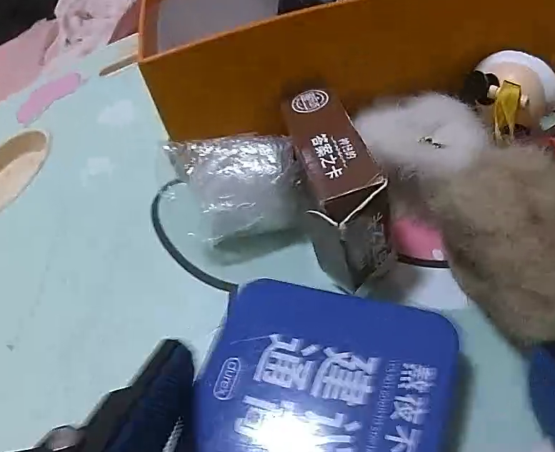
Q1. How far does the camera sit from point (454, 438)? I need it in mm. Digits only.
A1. 104

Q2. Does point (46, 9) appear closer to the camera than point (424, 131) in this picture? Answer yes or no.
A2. no

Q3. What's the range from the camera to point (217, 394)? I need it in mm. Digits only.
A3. 108

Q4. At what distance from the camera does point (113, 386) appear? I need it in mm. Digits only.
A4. 138

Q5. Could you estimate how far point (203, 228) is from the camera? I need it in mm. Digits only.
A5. 151

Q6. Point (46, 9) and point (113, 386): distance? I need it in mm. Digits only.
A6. 1249

